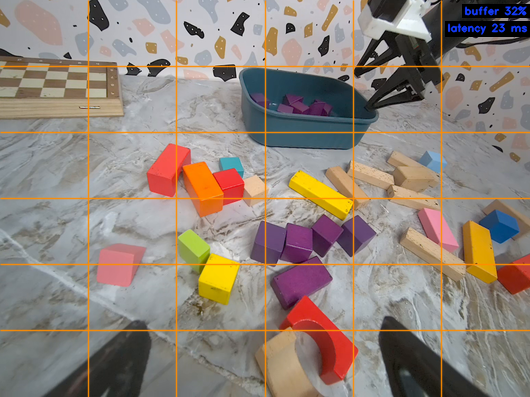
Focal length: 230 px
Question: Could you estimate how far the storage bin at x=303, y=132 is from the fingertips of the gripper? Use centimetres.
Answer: 32.8 cm

